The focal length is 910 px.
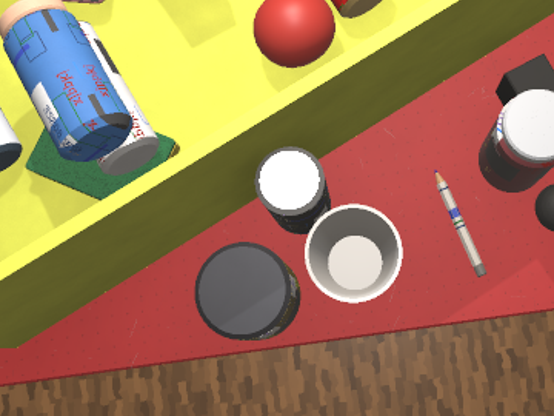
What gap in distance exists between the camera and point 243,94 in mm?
838

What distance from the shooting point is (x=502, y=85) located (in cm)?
78.3

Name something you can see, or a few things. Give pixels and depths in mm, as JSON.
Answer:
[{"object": "pencil", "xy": [460, 225], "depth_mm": 796}, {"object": "can", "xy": [246, 293], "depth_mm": 704}]

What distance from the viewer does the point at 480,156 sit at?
2.580ft

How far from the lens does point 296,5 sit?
30.28 inches

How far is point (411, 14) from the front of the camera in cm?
61.0

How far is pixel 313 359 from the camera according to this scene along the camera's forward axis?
1579 mm
